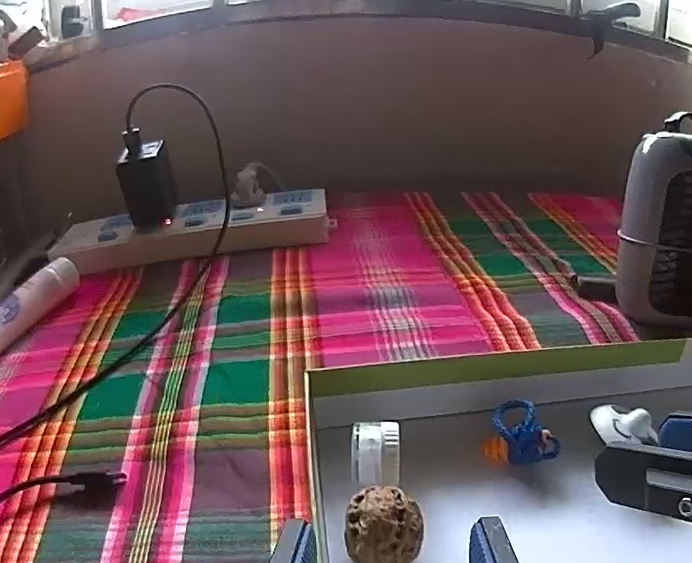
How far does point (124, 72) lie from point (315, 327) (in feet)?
1.316

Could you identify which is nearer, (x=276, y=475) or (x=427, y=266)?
(x=276, y=475)

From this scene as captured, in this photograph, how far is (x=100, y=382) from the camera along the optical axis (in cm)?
28.1

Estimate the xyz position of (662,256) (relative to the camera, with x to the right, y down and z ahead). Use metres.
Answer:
(0.196, -0.025, 0.281)

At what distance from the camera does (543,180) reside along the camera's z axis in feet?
1.969

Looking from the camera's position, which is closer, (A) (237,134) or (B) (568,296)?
(B) (568,296)

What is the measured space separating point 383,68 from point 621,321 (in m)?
0.377

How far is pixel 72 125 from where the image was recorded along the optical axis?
1.680 ft

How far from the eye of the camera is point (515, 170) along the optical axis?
1.949 ft

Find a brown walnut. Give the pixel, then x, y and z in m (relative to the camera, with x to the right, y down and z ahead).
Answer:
(383, 528), at (0.012, 0.081, 0.157)

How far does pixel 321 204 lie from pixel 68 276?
8.69 inches

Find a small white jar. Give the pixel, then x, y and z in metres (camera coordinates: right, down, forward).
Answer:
[376,451], at (0.011, 0.065, 0.190)

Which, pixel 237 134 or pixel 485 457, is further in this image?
pixel 237 134

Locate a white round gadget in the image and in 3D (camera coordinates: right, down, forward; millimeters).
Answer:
(621, 423), at (121, 58, 197)

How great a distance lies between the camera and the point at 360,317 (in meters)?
0.325

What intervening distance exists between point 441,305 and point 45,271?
0.305 meters

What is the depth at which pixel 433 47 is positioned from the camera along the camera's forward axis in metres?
0.537

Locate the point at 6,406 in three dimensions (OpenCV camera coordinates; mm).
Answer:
(-214, 63, 264)

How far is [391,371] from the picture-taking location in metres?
0.226

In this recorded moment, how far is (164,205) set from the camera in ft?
1.407

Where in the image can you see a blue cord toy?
[523,433]
